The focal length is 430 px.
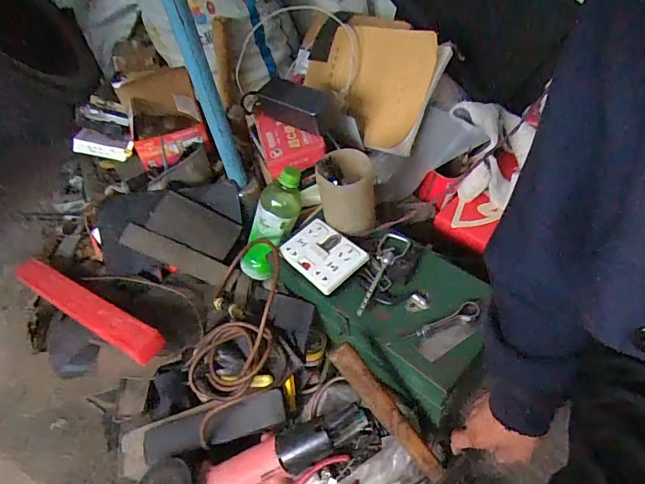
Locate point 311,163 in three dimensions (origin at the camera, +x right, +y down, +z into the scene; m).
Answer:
(-0.016, -0.126, 0.702)

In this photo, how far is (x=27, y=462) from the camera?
2.137ft

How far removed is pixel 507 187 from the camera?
28.57 inches

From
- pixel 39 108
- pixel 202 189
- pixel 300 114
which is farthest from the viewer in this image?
pixel 39 108

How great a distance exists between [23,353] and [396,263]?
0.625 meters

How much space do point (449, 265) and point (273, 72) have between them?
507 millimetres

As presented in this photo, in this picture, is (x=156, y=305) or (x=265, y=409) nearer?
(x=265, y=409)

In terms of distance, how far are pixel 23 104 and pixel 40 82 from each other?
0.189 feet

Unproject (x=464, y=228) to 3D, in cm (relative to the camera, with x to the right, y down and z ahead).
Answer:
(23.7, -2.2, 70.4)

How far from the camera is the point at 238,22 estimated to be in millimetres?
733

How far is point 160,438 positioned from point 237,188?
0.415m

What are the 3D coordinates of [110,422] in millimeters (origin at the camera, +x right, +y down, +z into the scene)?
(-311, 267, 673)

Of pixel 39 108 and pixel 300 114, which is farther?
pixel 39 108

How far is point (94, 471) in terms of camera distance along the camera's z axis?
2.080ft

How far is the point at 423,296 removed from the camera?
581 mm

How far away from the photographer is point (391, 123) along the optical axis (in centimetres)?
75.7

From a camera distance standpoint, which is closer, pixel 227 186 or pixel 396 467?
pixel 396 467

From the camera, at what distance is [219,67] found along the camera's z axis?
0.763 meters

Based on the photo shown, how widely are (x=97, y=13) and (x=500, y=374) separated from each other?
103.2 cm

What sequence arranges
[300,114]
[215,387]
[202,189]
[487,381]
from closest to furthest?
[487,381] → [215,387] → [300,114] → [202,189]

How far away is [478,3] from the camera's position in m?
0.709

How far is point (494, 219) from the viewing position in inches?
27.99

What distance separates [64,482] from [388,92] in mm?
755
